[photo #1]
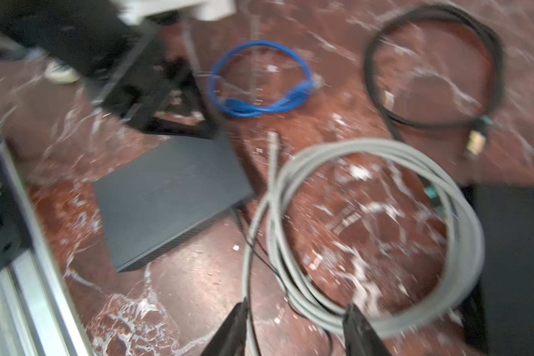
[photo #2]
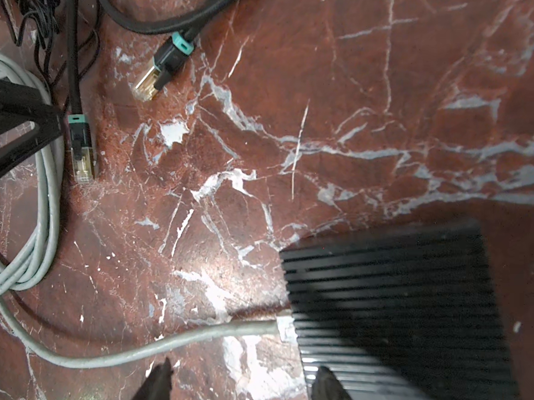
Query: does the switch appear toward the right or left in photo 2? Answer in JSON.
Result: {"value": "right"}
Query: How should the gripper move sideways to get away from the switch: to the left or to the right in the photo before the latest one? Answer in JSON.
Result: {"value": "left"}
